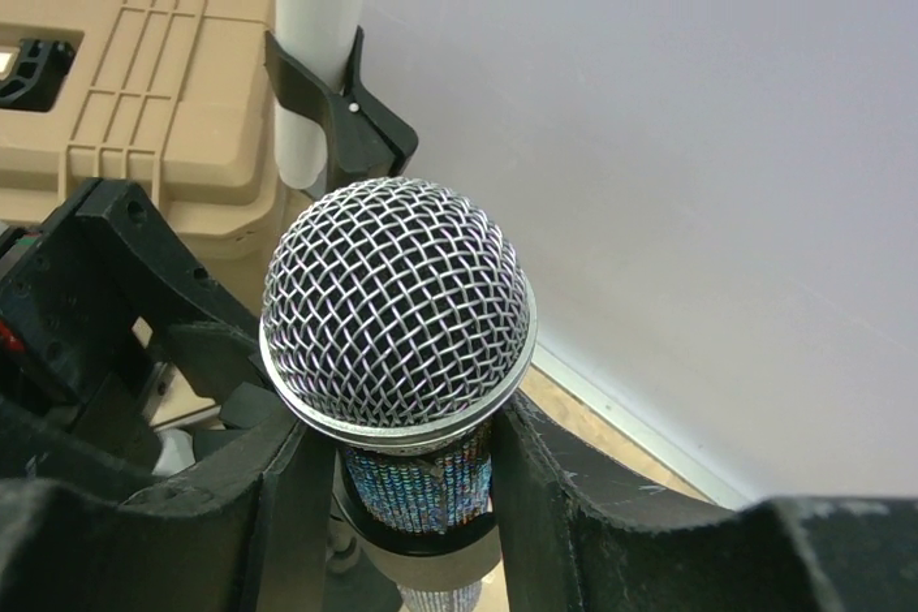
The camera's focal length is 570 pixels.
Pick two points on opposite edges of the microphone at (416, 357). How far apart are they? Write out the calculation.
Real size ≈ 4.8 cm
Edge pixels: (263, 313), (517, 387)
Size in the image = sqrt((517 - 263)^2 + (387 - 313)^2) = 265 px
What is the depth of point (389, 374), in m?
0.093
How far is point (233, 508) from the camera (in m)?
0.072
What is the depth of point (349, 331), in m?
0.094
